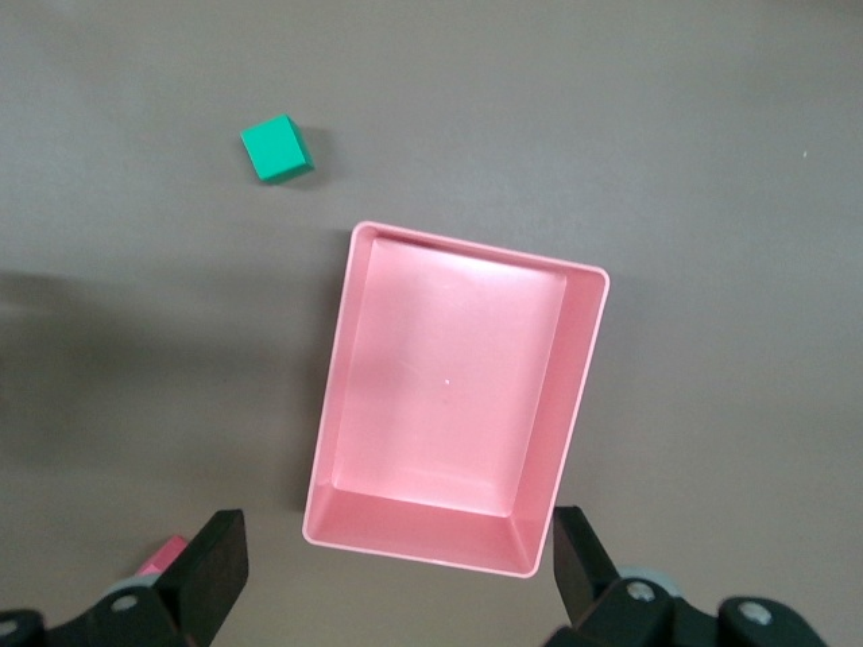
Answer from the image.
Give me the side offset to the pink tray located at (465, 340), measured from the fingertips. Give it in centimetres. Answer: 5.0 cm right
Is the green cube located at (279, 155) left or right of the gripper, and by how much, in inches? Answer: 5.5 in left
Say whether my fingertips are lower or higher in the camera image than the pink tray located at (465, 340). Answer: lower
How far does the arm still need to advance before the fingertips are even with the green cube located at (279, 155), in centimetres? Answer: 37.4 cm
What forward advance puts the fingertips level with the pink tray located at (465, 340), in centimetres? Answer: 43.3 cm
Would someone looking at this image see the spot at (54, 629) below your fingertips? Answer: yes
